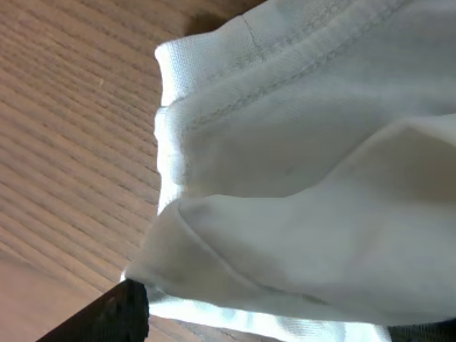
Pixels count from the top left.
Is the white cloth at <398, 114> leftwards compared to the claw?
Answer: no
